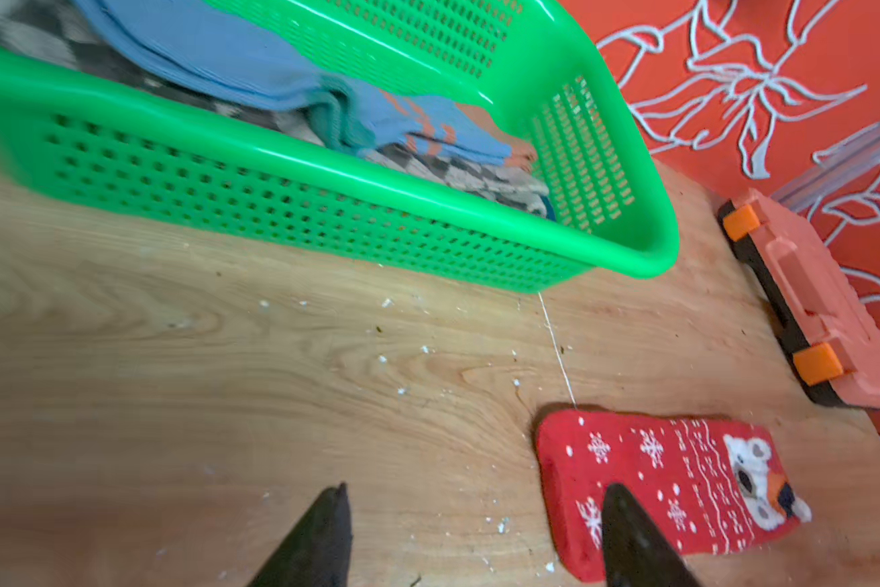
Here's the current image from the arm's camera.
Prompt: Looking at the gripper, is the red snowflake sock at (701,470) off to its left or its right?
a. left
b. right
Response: b

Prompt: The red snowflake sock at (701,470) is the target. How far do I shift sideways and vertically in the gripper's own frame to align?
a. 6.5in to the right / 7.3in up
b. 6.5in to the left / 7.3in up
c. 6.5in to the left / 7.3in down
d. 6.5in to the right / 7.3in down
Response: d

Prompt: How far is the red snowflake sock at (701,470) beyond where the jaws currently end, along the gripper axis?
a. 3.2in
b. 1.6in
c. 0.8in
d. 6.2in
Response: d

